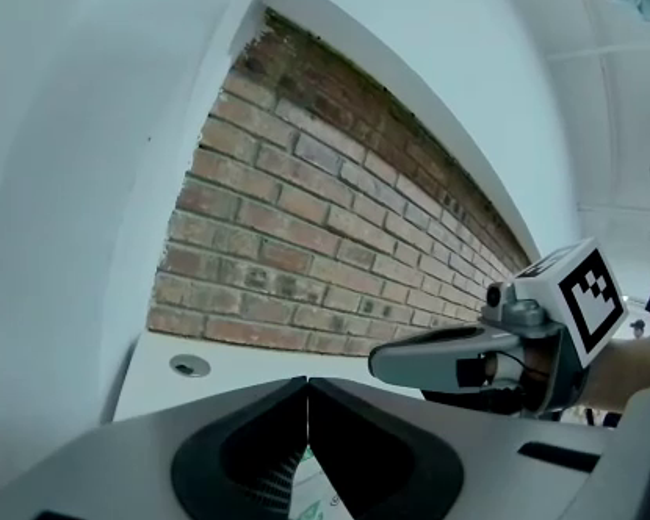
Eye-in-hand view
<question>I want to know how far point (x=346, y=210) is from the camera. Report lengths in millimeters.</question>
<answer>Roughly 557 mm</answer>
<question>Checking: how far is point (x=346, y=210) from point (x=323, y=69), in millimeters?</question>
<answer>Roughly 340 mm</answer>
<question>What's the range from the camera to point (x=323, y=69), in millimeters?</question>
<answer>Roughly 467 mm</answer>
